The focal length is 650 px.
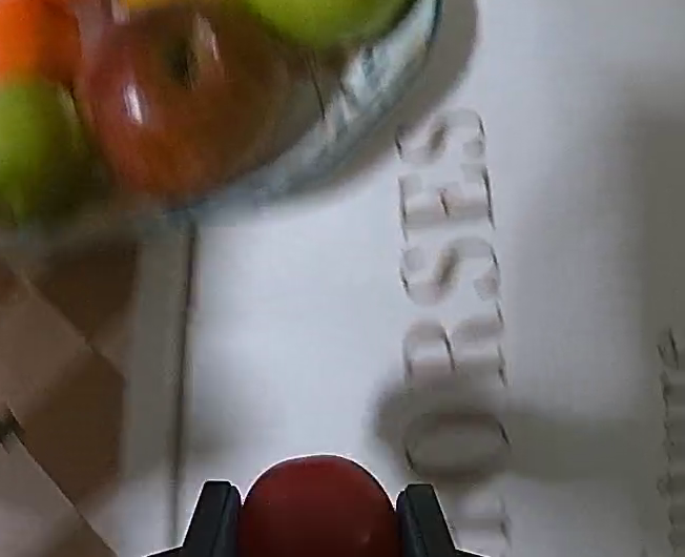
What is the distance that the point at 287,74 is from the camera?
189 mm

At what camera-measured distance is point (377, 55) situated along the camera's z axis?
8.25 inches

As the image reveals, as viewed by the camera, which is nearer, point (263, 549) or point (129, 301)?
point (263, 549)

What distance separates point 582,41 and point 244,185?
0.123m

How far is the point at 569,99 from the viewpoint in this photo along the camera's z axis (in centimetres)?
19.5

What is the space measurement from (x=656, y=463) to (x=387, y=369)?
80 millimetres

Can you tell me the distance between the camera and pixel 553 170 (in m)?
0.189

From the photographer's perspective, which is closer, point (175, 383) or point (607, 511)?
point (607, 511)

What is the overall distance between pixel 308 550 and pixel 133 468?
0.389ft

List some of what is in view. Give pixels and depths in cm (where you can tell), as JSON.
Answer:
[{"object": "dark red apple", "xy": [180, 98], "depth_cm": 16.6}, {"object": "glass plate", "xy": [406, 33]}]

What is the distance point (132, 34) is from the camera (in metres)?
0.168

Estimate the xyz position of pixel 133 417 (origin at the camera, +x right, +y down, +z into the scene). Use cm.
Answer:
(-7.1, 4.6, 20.8)

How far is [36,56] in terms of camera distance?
0.786 feet

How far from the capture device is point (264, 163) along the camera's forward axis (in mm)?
198

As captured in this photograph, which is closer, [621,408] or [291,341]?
[621,408]

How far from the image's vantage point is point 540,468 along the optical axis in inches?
6.35

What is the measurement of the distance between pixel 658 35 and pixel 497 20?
0.188ft

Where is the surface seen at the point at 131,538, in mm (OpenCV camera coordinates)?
(-69, 85, 193)
